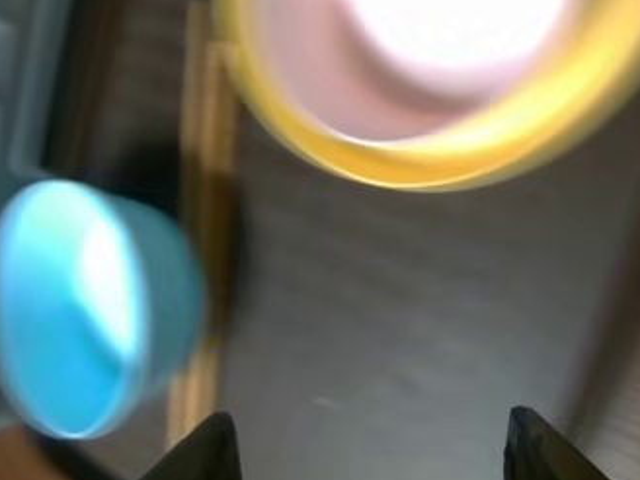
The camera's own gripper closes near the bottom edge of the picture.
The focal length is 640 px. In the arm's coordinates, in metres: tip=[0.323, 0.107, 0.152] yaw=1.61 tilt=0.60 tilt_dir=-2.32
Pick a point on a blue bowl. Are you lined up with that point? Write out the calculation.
Blue bowl: at (94, 281)
Spot straight below the gripper: (548, 319)
Offset right in the picture ≈ -0.244 m
Offset up in the picture ≈ 0.004 m
Picture right, in the arm's axes = (cos(yaw), sin(yaw)) = (cos(1.61), sin(1.61)) = (-0.039, 0.999)
Picture up, in the arm's axes = (-sin(yaw), cos(yaw)) = (-0.999, -0.039)
Move = offset right · picture right + offset up · picture up = -0.244 · (-0.039, 0.999) + 0.004 · (-0.999, -0.039) = (0.006, -0.244) m
New position = tip + move = (0.323, 0.107) + (0.006, -0.244) = (0.329, -0.137) m
Length of the move = √(0.006² + (-0.244)²) = 0.244 m
Lined up (within 0.02 m)? 0.244 ≥ 0.02, so no
